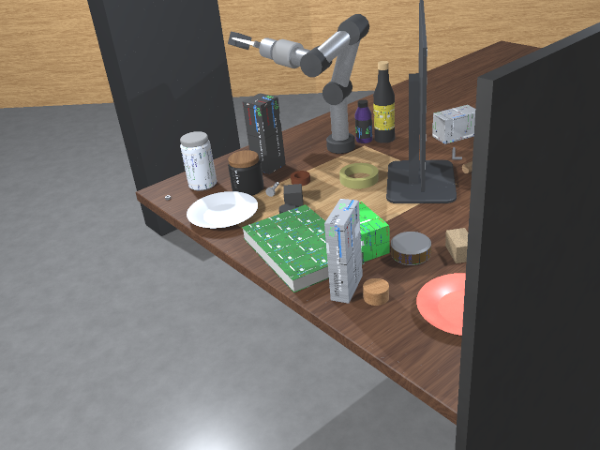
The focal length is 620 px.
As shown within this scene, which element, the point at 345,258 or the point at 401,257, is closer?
the point at 345,258

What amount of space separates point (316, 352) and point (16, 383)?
1.013 m

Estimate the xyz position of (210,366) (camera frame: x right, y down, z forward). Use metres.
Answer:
(-0.299, 0.471, 2.081)

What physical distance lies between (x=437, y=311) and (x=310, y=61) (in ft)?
2.465

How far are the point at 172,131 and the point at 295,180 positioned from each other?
117.3cm

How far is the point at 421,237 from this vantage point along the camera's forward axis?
1.329 metres

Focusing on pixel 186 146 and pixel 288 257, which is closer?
pixel 288 257

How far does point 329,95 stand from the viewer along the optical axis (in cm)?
171.3

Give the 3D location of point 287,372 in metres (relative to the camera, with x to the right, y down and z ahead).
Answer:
(-0.041, 0.479, 2.023)

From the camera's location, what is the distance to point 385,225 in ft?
4.309

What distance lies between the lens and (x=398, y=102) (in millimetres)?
2089

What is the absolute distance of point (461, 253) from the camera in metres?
1.286

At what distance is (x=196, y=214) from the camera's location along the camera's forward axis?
155.0 cm

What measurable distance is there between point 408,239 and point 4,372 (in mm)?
1567

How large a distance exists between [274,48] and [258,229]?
540mm

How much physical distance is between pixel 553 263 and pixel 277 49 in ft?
3.274

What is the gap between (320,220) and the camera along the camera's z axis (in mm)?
1431

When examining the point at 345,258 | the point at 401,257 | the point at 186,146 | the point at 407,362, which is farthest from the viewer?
the point at 186,146

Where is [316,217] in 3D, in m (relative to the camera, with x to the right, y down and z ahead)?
(0.038, -0.016, 1.443)

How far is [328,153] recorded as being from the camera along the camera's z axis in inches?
71.07

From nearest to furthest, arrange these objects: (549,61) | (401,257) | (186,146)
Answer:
(549,61)
(401,257)
(186,146)

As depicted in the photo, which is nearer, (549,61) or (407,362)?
(549,61)

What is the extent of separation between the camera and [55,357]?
7.173 feet
